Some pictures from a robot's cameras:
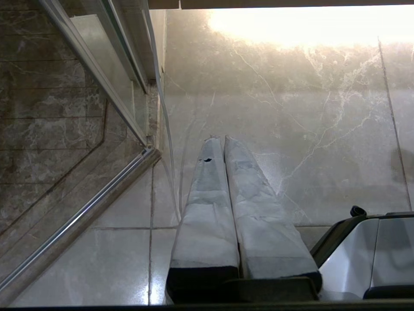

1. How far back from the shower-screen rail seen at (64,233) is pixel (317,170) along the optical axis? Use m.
0.090
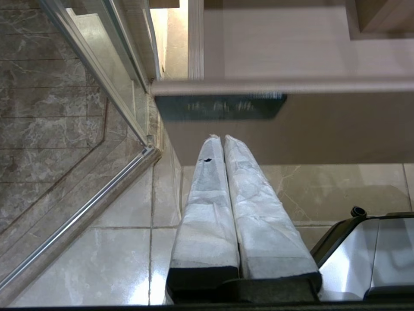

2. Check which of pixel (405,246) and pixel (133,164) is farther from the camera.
pixel (133,164)
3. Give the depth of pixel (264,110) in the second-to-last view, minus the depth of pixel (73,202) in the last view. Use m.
0.108
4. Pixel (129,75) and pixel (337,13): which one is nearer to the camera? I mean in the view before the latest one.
pixel (129,75)
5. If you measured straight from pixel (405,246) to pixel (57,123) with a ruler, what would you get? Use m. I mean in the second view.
0.717
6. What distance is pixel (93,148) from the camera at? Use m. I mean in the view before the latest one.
0.638
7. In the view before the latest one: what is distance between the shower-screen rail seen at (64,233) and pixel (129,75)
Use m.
0.352
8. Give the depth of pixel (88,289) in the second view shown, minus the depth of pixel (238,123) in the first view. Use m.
-0.110
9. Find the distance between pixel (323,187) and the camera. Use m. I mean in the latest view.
0.642
